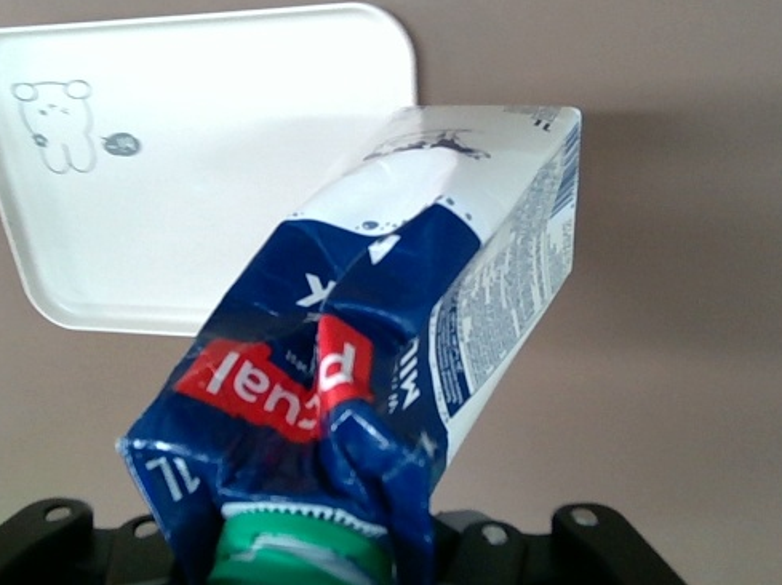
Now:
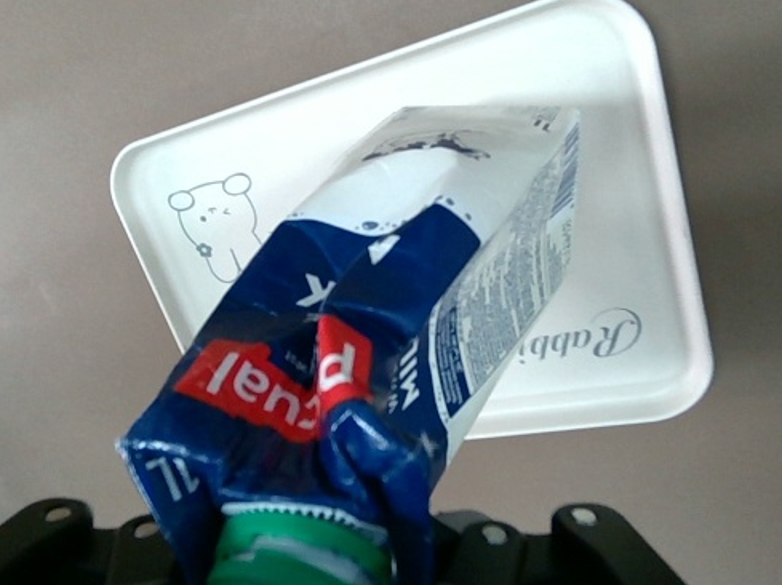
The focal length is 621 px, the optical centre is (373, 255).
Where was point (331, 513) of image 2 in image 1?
moved
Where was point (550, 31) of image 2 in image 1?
[348, 28]
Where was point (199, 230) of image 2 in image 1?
[37, 122]
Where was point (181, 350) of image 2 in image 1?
[5, 226]
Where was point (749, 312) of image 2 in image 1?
hidden
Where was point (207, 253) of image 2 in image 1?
[42, 143]
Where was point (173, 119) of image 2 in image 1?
[27, 17]
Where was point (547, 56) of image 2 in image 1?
[343, 48]
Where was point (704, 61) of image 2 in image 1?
[453, 82]
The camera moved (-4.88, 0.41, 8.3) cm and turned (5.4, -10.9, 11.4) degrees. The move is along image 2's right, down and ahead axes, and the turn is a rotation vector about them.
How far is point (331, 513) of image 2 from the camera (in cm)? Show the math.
In image 1: it moved, so can't triangulate
Depth by eye ≈ 10.2 cm
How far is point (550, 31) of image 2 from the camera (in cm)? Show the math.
In image 1: (348, 28)
Lens distortion: small
Without the rotation = (348, 28) rotated by (-5.4, 10.9, -11.4) degrees = (427, 89)
Disparity in x = 427 − 550 = -123 px
Pixels from centre = 427 − 373 = 54 px
Depth = (focal length × move right − pixels from centre × move ahead) / disparity = (621 × (-4.88) − 54 × 8.3) / (-123) = (-3030.48 − 448.2) / (-123) = -3478.68 / (-123) = 28.3 cm
